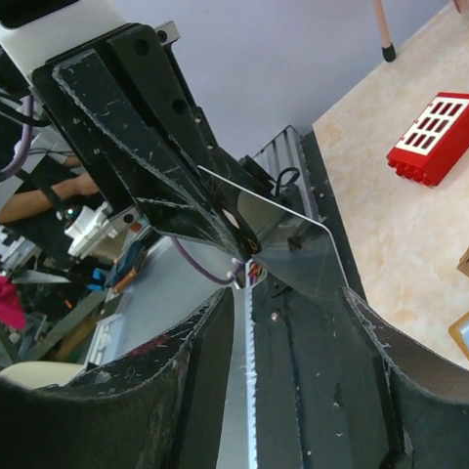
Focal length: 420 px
Is the white grid located at <446, 107> within a radius of 0.2 meters around the gripper fingertips?
(A) Yes
(B) No

B

